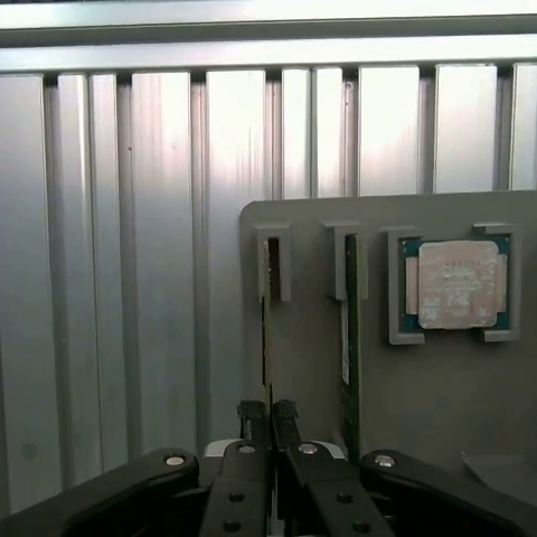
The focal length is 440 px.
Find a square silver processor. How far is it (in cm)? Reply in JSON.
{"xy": [459, 285], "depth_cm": 20.9}
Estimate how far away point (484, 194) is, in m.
0.220
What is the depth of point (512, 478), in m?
0.214
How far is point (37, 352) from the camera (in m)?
0.243
